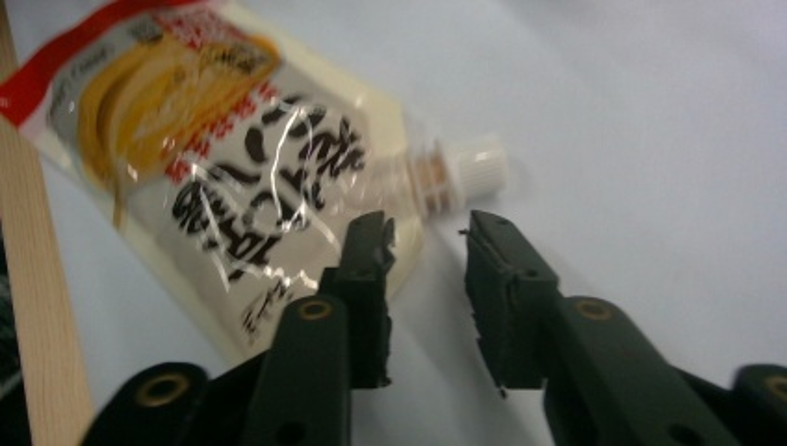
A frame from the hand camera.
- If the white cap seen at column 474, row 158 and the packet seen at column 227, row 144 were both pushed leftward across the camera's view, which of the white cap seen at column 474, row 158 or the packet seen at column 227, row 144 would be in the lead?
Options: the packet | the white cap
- the packet
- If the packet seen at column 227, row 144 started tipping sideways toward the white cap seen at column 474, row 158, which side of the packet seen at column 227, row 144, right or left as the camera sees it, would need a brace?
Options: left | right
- right
